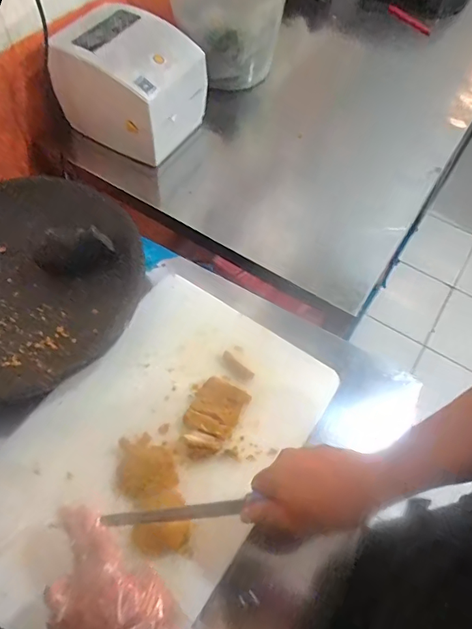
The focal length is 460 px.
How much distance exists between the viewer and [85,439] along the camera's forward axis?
1.866 ft

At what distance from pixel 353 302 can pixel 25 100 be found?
130.0cm

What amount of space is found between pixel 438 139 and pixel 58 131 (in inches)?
47.57

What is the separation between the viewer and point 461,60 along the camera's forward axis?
114.2 cm

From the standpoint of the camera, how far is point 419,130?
149.8 centimetres

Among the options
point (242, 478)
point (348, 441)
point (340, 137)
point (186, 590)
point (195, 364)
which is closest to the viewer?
point (186, 590)

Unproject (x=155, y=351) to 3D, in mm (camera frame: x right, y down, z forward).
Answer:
(-111, 50, 633)

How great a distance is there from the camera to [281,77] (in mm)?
1292

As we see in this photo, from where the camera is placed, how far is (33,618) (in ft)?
1.544

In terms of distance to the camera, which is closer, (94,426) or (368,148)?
(94,426)

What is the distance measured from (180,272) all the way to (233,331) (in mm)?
138

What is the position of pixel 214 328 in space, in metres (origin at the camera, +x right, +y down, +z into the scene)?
(-0.030, 0.020, 0.650)

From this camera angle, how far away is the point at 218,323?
654 millimetres

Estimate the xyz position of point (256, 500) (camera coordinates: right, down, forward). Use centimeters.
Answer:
(1.9, 17.8, 44.4)

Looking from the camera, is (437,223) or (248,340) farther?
(437,223)

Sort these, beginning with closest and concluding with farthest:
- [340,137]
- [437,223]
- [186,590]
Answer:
[186,590] < [340,137] < [437,223]

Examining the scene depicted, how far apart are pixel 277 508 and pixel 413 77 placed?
1.304 m

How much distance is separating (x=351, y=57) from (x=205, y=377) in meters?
1.129

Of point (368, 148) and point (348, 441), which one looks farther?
point (368, 148)

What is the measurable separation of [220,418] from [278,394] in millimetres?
84

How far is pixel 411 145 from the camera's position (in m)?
1.571

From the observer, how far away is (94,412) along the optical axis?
1.934 ft

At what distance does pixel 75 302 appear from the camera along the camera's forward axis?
0.615 meters
